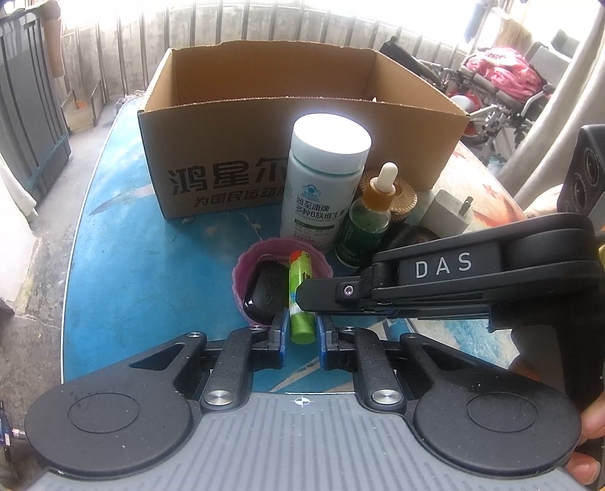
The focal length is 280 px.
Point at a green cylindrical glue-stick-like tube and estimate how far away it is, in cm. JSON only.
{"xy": [301, 321], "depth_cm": 13.9}
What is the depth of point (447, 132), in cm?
23.7
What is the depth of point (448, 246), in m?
0.079
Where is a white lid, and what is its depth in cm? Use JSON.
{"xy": [331, 144], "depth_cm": 15.5}
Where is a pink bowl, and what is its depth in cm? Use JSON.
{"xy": [280, 247], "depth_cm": 20.7}
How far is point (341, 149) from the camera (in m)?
0.153
